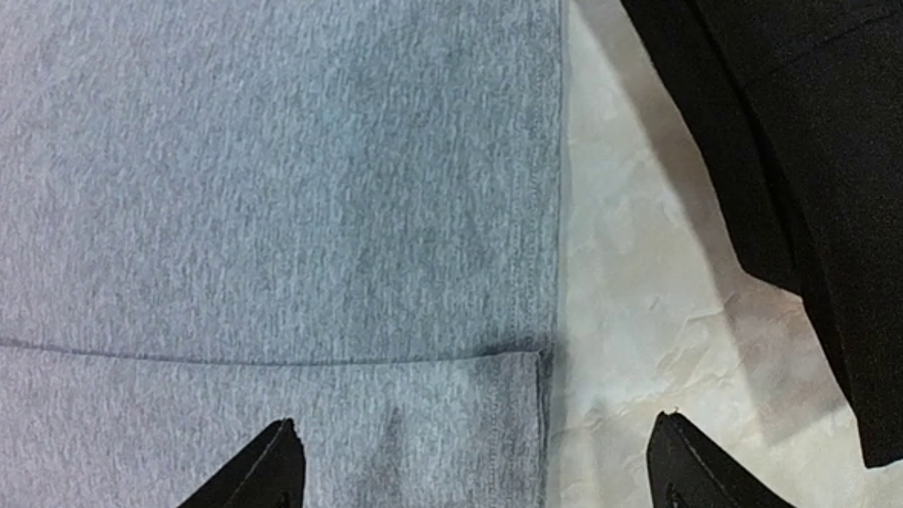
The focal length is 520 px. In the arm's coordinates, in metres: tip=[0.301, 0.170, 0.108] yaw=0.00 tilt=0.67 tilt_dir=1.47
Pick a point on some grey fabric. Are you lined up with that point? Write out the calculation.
Grey fabric: at (265, 149)
Going straight down, the gripper lands at: (456, 382)
Offset right in the image ≈ -0.077 m
Offset up in the image ≈ 0.091 m
Image right, in the arm's axes = (cos(yaw), sin(yaw)) = (cos(0.00), sin(0.00)) = (1.000, 0.000)
Image up, in the arm's axes = (-sin(yaw), cos(yaw)) = (0.000, 1.000)
Move = offset right * image right + offset up * image up = -0.077 * (1.000, 0.000) + 0.091 * (0.000, 1.000) = (-0.077, 0.091) m
New position = tip + move = (0.301, 0.170) + (-0.077, 0.091) = (0.224, 0.261) m
Length of the move = sqrt((-0.077)^2 + 0.091^2) = 0.119 m
Lined up (within 0.02 m)? 0.119 >= 0.02, so no
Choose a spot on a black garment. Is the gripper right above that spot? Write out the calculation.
Black garment: at (813, 91)
Going straight down, the gripper lands at: (456, 382)
Offset right in the image ≈ 0.088 m
Offset up in the image ≈ 0.077 m
Image right, in the arm's axes = (cos(yaw), sin(yaw)) = (cos(0.00), sin(0.00)) = (1.000, 0.000)
Image up, in the arm's axes = (-sin(yaw), cos(yaw)) = (0.000, 1.000)
Move = offset right * image right + offset up * image up = 0.088 * (1.000, 0.000) + 0.077 * (0.000, 1.000) = (0.088, 0.077) m
New position = tip + move = (0.301, 0.170) + (0.088, 0.077) = (0.389, 0.247) m
Length of the move = sqrt(0.088^2 + 0.077^2) = 0.117 m
Lined up (within 0.02 m)? 0.117 >= 0.02, so no
